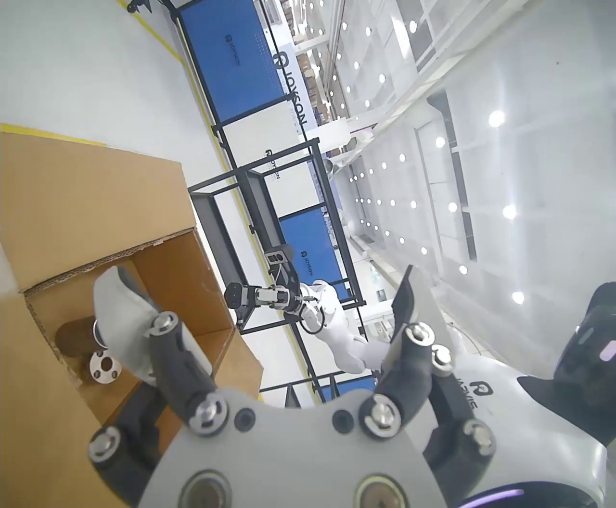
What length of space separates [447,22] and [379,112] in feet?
6.697

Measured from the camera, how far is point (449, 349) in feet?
0.273

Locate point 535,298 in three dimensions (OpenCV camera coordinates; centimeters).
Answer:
(398.5, 66.5, 355.3)

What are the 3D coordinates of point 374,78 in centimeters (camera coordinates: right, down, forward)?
(194.9, -439.9, 542.9)

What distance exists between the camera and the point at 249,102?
9.464 ft

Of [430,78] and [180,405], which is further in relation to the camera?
[430,78]

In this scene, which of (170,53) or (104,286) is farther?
(170,53)

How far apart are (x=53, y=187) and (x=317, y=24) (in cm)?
867.8

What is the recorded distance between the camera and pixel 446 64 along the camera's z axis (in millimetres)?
3746

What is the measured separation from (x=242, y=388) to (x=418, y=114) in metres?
6.320

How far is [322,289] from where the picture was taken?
1.913ft

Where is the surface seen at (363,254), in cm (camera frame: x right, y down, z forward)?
(207.5, -10.4, 692.1)

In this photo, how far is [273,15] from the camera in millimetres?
2693

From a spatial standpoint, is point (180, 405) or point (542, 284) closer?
point (180, 405)

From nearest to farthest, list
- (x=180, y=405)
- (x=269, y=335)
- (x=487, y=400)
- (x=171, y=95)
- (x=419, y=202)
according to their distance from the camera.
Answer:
(x=180, y=405)
(x=487, y=400)
(x=171, y=95)
(x=269, y=335)
(x=419, y=202)

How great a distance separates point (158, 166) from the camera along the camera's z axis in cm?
33.4

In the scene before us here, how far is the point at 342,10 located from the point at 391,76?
95.19 inches

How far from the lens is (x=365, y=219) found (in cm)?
749.7

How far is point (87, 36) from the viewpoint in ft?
4.019

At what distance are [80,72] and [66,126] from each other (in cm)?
41.0

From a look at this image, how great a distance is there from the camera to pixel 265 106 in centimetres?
287.7

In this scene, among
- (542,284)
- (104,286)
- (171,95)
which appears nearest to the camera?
(104,286)

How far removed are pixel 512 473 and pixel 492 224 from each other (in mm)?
5059
